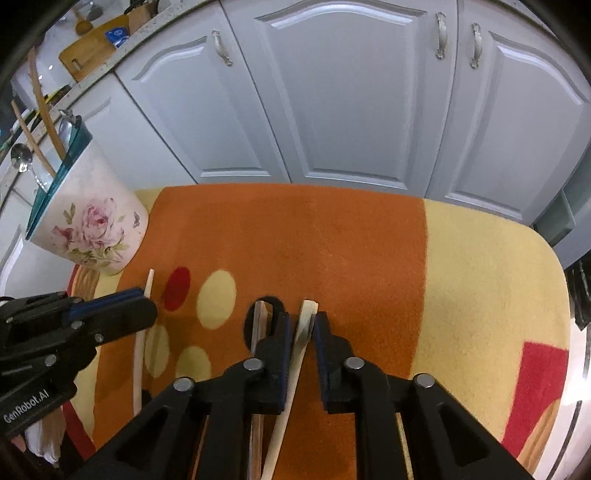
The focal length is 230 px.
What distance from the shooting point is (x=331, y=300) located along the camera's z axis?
0.129 metres

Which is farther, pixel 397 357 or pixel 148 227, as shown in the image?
pixel 148 227

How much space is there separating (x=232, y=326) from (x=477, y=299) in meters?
0.155

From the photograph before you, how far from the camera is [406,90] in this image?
1.080ft

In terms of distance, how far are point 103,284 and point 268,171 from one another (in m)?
0.654

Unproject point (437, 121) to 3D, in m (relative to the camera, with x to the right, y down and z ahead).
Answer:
(0.313, -0.316, 0.364)

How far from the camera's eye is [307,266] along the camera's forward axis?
0.142 metres

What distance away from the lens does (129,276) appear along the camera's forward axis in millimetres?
180

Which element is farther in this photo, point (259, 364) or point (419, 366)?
point (419, 366)

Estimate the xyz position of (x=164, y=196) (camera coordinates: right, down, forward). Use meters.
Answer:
(-0.148, -0.074, 0.215)

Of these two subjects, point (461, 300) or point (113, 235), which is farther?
point (113, 235)

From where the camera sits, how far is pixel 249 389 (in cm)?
6.9

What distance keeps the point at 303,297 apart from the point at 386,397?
82 mm

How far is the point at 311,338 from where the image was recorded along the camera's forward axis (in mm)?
122

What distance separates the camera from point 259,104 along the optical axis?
472 millimetres

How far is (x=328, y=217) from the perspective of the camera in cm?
15.3

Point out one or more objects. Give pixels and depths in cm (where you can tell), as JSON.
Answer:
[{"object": "holder", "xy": [96, 233]}, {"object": "flat pale wooden utensil", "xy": [296, 355], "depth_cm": 11.7}]

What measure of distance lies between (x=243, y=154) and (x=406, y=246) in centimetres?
69.1
